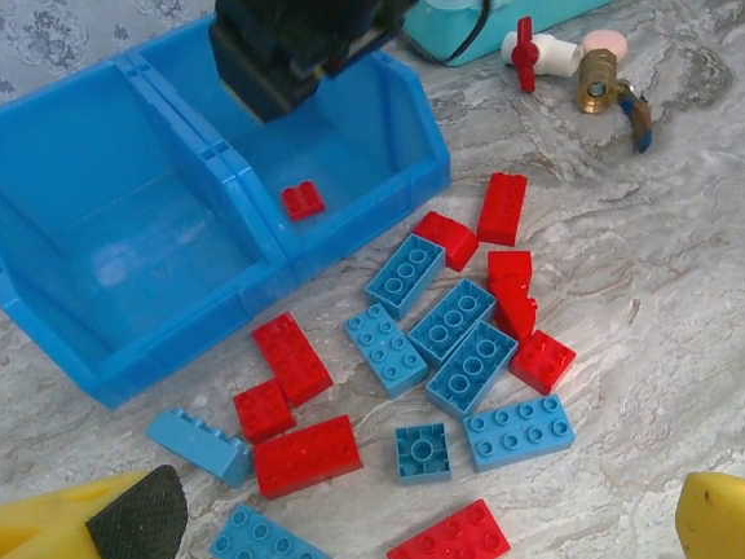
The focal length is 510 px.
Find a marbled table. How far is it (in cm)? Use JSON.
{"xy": [722, 321], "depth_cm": 36.7}
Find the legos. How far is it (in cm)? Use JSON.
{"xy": [444, 348], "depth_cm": 35.5}
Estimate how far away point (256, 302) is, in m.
0.365
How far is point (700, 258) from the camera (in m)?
0.399
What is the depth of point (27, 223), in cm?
41.2
